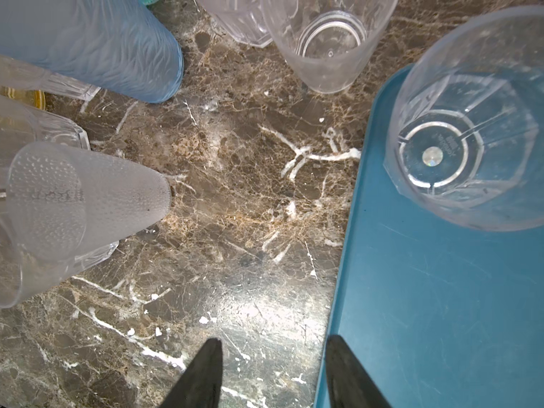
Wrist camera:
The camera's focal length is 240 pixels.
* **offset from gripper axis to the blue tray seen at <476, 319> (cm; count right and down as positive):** [15.7, 6.5]
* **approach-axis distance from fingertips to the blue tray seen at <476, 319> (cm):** 7.2
